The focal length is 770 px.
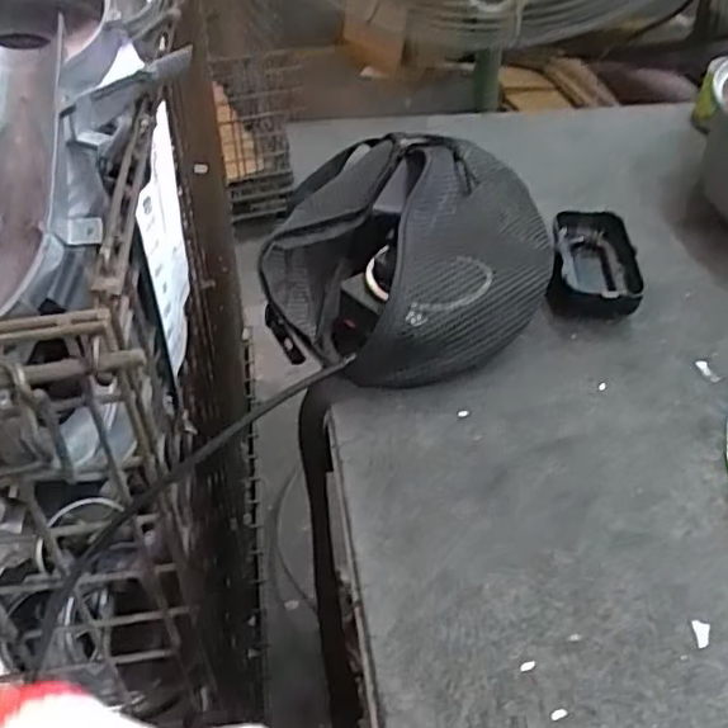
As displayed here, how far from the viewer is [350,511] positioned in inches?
15.54

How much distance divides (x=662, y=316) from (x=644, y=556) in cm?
20.0

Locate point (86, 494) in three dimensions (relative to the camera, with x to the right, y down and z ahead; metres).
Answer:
(-0.173, 0.081, 0.483)

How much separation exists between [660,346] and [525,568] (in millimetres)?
201

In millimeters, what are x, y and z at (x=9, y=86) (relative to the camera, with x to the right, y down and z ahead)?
(-204, -160, 445)

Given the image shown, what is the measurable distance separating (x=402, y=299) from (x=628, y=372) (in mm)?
152

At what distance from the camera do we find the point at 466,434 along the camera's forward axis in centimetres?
43.9

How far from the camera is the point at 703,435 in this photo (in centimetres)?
43.9

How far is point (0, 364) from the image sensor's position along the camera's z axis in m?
0.366

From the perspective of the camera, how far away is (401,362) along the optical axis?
45.8 centimetres

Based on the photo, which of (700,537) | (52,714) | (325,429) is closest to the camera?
(52,714)

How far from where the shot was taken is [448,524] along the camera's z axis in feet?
1.278

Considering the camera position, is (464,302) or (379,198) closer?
(464,302)

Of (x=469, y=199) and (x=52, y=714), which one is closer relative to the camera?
(x=52, y=714)

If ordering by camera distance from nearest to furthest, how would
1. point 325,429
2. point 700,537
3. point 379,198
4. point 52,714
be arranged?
point 52,714 → point 700,537 → point 325,429 → point 379,198

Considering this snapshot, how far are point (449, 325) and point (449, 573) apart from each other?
0.158 meters

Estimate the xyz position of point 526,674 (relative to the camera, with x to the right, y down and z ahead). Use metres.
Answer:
(0.070, 0.133, 0.333)

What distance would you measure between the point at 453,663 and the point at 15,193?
13.09 inches

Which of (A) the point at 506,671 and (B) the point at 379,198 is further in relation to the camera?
(B) the point at 379,198

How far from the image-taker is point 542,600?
36.0 cm

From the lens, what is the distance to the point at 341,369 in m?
0.457

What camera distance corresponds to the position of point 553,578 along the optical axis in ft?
1.207

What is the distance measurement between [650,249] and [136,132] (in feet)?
1.252
